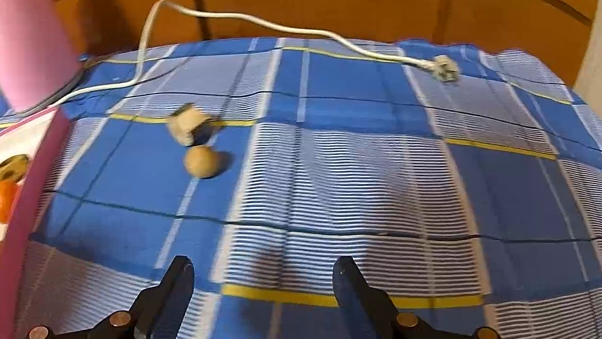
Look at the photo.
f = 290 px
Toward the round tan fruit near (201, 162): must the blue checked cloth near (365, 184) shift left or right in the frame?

Left.

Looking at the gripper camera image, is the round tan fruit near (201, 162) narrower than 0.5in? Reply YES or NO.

NO.

